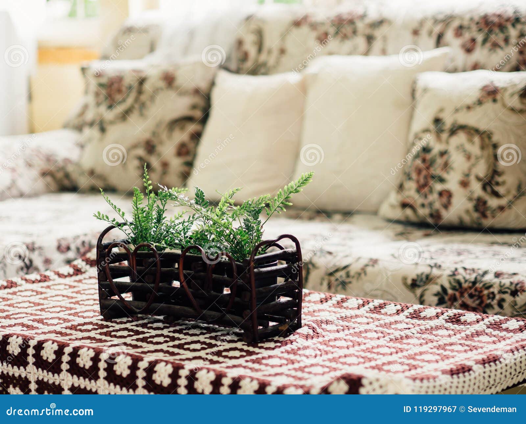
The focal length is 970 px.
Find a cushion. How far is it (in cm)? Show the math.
Pixel: (357, 126)
Edge pixels: (323, 208), (388, 57)
Size in the image = √((388 - 323)² + (208 - 57)²) = 164 px
Physical size ≈ 39.2 cm
Depth = focal length · physical size / size in the image = 970 · 39.2 / 164 = 231.9 cm
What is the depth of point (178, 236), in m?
1.618
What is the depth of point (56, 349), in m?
1.516
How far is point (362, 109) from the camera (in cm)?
230.6
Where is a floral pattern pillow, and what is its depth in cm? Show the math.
Pixel: (142, 122)
Edge pixels: (79, 186), (202, 62)
Size in the image = √((202 - 79)² + (186 - 62)²) = 175 px
Physical size ≈ 47.1 cm
Depth = focal length · physical size / size in the image = 970 · 47.1 / 175 = 261.1 cm
